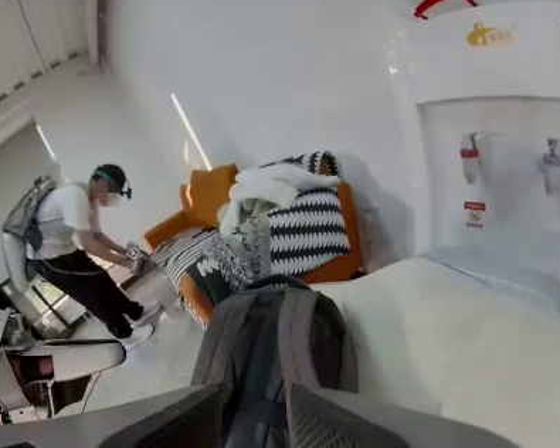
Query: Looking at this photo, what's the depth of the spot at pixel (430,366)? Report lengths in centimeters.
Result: 20.0 cm
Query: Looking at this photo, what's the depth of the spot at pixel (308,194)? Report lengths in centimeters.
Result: 67.0 cm
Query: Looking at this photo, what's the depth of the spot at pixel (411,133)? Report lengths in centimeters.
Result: 30.4 cm
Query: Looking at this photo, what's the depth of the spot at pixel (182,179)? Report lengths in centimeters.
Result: 213.2 cm
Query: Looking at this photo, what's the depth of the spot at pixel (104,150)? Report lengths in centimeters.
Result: 205.9 cm
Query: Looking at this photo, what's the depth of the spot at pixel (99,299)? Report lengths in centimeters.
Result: 107.4 cm
